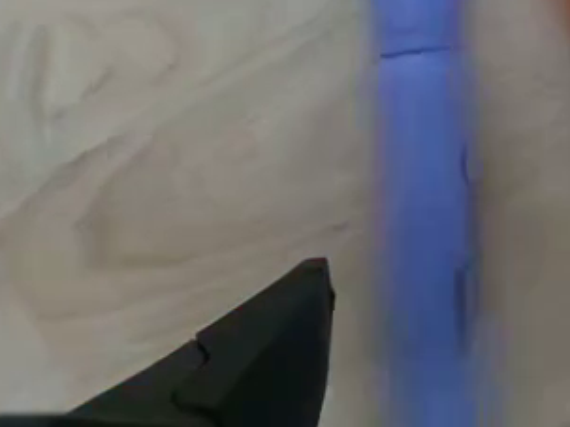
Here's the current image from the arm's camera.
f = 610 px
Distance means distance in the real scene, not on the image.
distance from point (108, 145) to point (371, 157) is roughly 5.5 cm
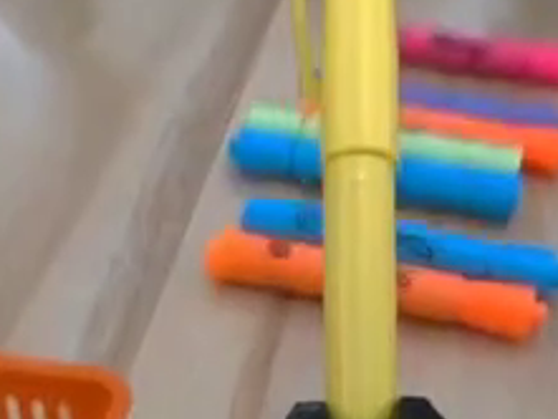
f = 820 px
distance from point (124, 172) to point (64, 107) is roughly 6.1 cm
